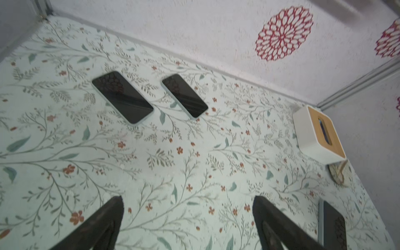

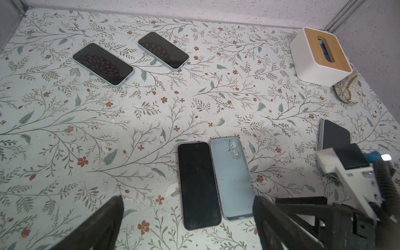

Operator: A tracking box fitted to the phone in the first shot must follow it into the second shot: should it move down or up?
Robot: Down.
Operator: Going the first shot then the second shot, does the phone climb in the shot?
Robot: No.
